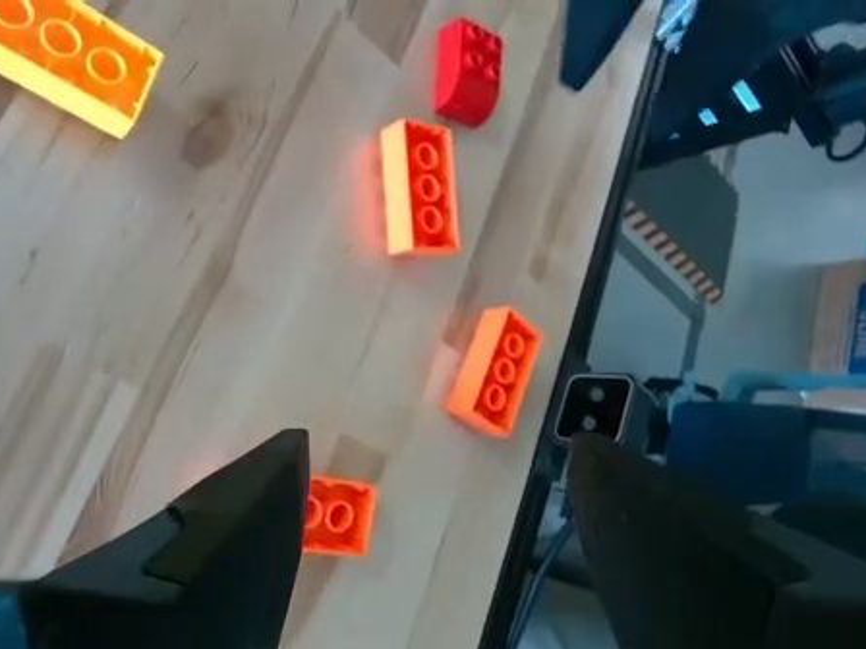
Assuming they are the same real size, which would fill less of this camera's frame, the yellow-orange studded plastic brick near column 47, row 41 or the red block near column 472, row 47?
the red block
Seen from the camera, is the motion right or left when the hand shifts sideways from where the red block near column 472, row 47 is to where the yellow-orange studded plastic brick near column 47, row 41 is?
left
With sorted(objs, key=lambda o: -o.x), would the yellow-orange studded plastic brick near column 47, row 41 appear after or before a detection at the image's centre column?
after
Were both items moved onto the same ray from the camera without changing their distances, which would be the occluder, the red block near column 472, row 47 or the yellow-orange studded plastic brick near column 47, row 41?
the yellow-orange studded plastic brick
